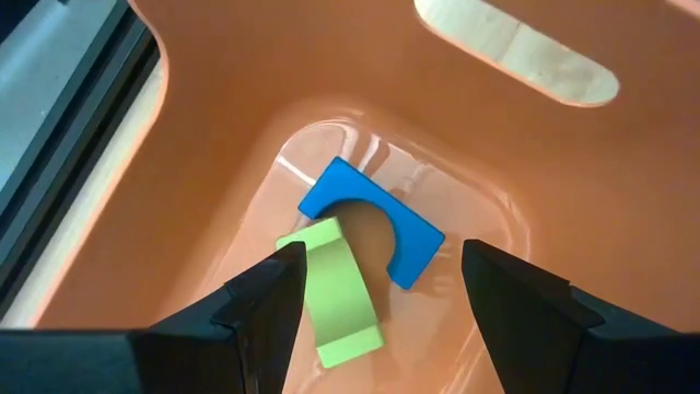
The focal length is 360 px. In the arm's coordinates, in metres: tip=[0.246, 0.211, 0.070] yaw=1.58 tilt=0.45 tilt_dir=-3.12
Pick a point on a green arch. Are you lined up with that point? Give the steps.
Green arch: at (334, 289)
Where the gripper would land: (374, 251)
Offset right in the image ≈ -0.019 m
Offset up in the image ≈ -0.015 m
Image right, in the arm's axes = (cos(yaw), sin(yaw)) = (cos(1.58), sin(1.58)) = (-0.009, 1.000)
Image up, in the arm's axes = (-sin(yaw), cos(yaw)) = (-1.000, -0.009)
Move = offset right × image right + offset up × image up = -0.019 × (-0.009, 1.000) + (-0.015) × (-1.000, -0.009) = (0.015, -0.019) m
Goal = tip + move = (0.246, 0.211) + (0.015, -0.019) = (0.261, 0.192) m
Length of the move = √(0.015² + (-0.019)²) = 0.024 m
Lined up (within 0.02 m)? 0.024 ≥ 0.02, so no
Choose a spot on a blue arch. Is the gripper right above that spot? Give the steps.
Blue arch: at (385, 195)
Where the gripper would land: (374, 251)
Offset right in the image ≈ 0.003 m
Offset up in the image ≈ 0.026 m
Image right, in the arm's axes = (cos(yaw), sin(yaw)) = (cos(1.58), sin(1.58)) = (-0.009, 1.000)
Image up, in the arm's axes = (-sin(yaw), cos(yaw)) = (-1.000, -0.009)
Move = offset right × image right + offset up × image up = 0.003 × (-0.009, 1.000) + 0.026 × (-1.000, -0.009) = (-0.026, 0.003) m
Goal = tip + move = (0.246, 0.211) + (-0.026, 0.003) = (0.220, 0.214) m
Length of the move = √((-0.026)² + 0.003²) = 0.026 m
Lined up (within 0.02 m)? 0.026 ≥ 0.02, so no
